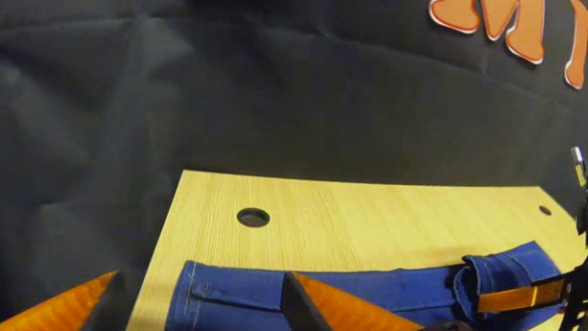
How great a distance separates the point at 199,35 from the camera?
435mm

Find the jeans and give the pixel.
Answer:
(202,326)

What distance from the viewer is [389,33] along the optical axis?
0.49 meters

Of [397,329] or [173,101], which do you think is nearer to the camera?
[397,329]

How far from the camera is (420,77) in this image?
54.4 centimetres

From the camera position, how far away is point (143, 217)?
1.952 feet

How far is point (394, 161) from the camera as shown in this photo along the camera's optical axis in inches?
25.90

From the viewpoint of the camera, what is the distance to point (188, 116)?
19.95 inches

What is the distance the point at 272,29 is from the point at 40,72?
1.348 feet

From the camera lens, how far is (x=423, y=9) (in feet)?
1.51

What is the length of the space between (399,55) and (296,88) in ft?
0.69

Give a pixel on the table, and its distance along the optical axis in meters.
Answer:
(357, 211), 0.586 meters

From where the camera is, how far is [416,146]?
2.100 feet

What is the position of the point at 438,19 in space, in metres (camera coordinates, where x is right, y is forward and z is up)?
(0.298, 0.475, 0.291)

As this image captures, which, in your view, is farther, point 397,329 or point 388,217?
point 388,217

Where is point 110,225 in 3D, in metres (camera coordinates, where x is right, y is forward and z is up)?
(-0.386, 0.566, -0.158)

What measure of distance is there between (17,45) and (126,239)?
1.701 ft

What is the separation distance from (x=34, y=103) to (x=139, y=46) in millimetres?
226

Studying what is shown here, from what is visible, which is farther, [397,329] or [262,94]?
[262,94]
